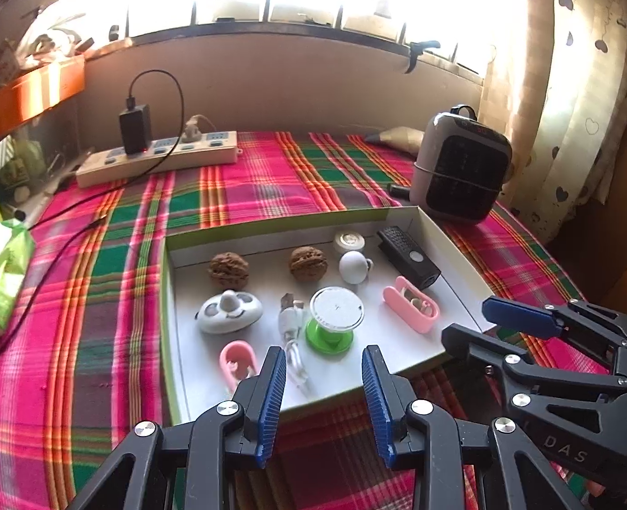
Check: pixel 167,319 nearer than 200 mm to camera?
Yes.
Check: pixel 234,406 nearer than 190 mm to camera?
Yes.
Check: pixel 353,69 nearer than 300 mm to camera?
No.
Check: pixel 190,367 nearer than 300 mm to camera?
Yes.
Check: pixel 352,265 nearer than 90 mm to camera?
No.
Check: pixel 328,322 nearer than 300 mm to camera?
Yes.
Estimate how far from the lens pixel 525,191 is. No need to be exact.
705 mm.
